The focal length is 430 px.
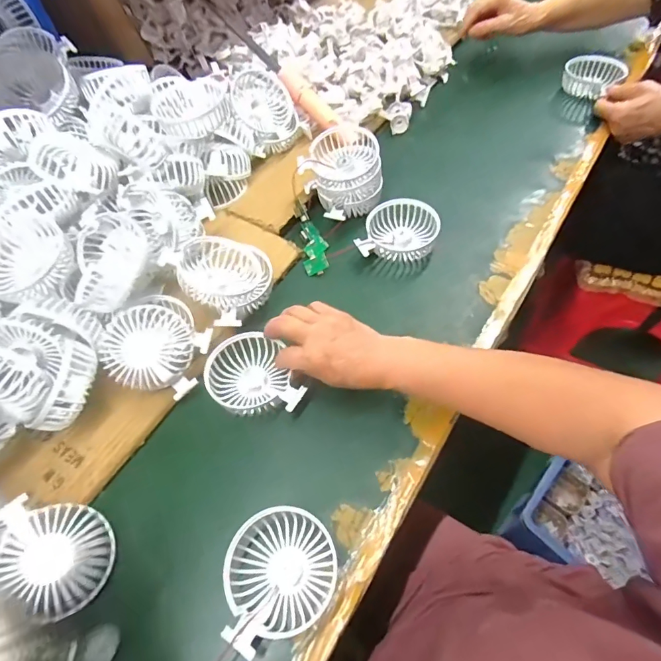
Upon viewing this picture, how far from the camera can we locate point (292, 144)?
64.5cm

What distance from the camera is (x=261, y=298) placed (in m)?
0.499

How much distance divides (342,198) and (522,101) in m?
0.423

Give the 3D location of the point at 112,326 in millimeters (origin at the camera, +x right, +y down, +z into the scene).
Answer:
(-212, -4, 423)

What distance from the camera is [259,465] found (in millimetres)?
467

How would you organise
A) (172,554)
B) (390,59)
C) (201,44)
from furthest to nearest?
(201,44) → (390,59) → (172,554)

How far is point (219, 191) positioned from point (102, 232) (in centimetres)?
16.1

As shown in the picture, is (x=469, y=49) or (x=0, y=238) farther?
(x=469, y=49)

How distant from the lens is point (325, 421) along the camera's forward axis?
19.46 inches

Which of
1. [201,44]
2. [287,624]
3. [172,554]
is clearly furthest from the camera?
[201,44]

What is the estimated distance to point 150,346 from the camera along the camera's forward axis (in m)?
0.423

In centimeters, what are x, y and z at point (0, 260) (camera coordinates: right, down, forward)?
(-33.8, -7.2, 44.4)

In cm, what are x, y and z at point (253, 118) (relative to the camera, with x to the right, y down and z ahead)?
(-11.2, -30.8, 63.0)

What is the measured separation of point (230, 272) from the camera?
496 mm

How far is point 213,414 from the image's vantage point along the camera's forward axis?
0.458 meters

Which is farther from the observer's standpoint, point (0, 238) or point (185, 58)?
point (185, 58)

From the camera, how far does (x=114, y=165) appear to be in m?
0.495

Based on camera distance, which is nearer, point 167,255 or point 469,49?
point 167,255

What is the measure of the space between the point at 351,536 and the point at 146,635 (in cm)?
18.4

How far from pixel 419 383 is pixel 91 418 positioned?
1.079 feet

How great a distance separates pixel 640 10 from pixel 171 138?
0.814m

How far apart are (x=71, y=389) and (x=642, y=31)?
3.543ft

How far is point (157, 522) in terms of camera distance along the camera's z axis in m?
0.398
